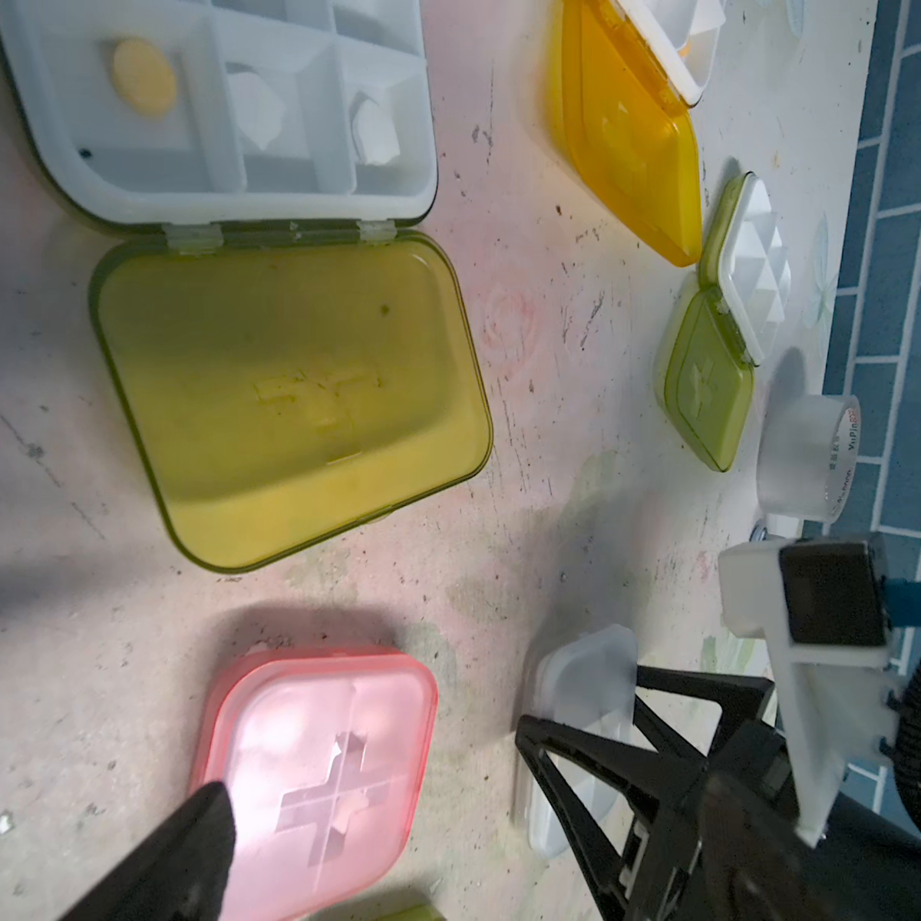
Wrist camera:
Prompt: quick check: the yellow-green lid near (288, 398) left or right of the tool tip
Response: Left.

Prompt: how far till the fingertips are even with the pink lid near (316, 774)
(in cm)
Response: 3.5 cm.

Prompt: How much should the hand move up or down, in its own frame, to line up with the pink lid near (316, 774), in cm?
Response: 4.5 cm down.

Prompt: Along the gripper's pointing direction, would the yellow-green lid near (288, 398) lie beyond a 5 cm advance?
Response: Yep.

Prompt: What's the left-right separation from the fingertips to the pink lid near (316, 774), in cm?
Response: 4.3 cm to the left.

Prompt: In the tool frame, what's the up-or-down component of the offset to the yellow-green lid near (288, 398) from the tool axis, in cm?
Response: 4.6 cm up.

